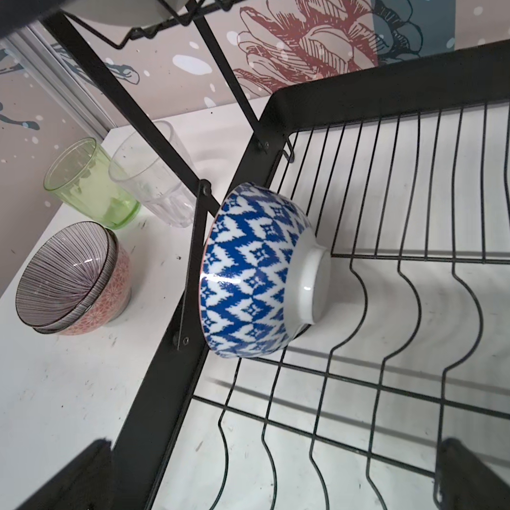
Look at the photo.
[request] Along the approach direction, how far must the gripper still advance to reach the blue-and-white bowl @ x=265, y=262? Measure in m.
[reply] 0.103 meters
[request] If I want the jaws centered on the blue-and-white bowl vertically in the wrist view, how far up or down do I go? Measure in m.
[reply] 0.008 meters up
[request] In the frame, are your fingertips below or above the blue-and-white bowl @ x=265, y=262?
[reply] below
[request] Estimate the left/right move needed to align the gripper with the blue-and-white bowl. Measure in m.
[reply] 0.003 meters left
